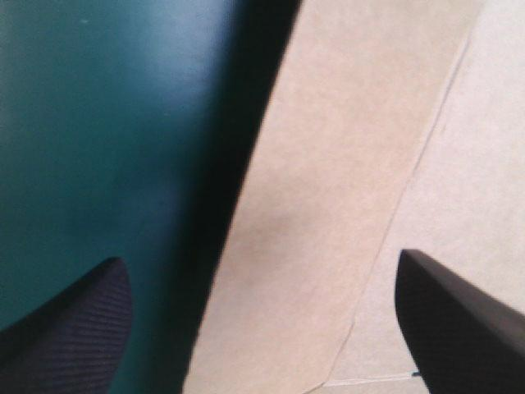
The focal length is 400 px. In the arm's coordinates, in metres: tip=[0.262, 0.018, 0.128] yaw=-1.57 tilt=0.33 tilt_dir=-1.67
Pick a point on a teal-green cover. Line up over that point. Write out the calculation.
Teal-green cover: pixel (91, 123)
Going straight down, the gripper lands at: (221, 208)
Error right in the image ≈ -0.043 m
Error up in the image ≈ 0.040 m
Image right, in the arm's axes = (cos(yaw), sin(yaw)) = (cos(-1.57), sin(-1.57)) = (0.001, -1.000)
Image up, in the arm's axes = (-sin(yaw), cos(yaw)) = (1.000, 0.001)
Move = error right × image right + error up × image up = -0.043 × (0.001, -1.000) + 0.040 × (1.000, 0.001) = (0.040, 0.043) m
Goal = tip + move = (0.262, 0.018) + (0.040, 0.043) = (0.302, 0.061) m
Distance to move = √(0.040² + 0.043²) = 0.059 m
Lined up already (within 0.02 m)? 0.059 ≥ 0.02, so no
